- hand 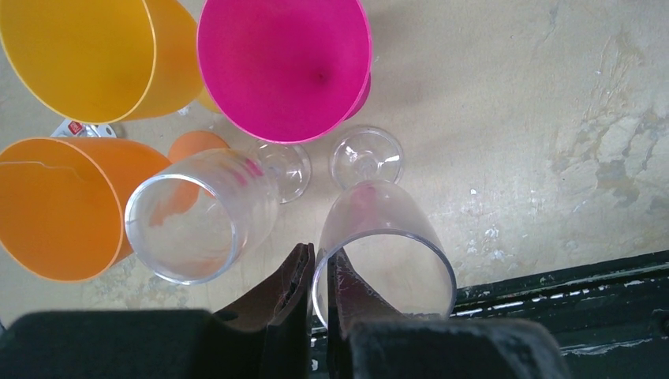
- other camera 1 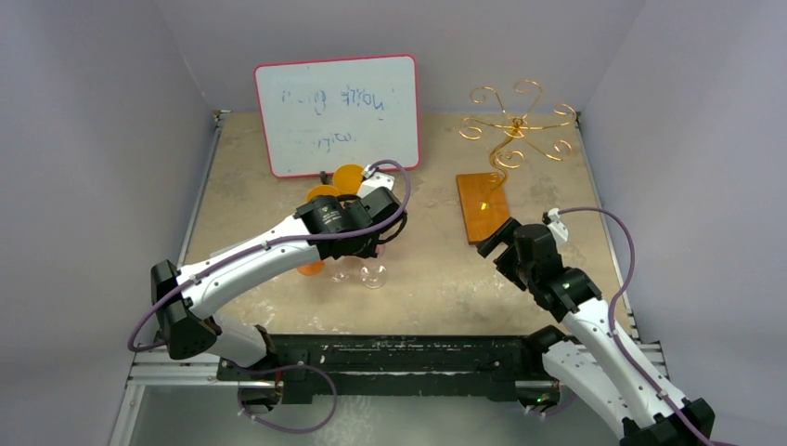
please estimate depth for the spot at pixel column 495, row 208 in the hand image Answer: Roughly 32.4 centimetres.
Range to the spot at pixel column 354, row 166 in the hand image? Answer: Roughly 32.9 centimetres.
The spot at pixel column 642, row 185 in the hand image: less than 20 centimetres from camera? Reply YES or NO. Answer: NO.
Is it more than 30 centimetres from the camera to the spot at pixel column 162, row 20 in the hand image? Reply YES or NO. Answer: NO.
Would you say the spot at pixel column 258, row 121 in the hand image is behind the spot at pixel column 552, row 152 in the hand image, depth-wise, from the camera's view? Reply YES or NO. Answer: NO.
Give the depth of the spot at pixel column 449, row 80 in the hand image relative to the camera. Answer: Roughly 30.2 centimetres.
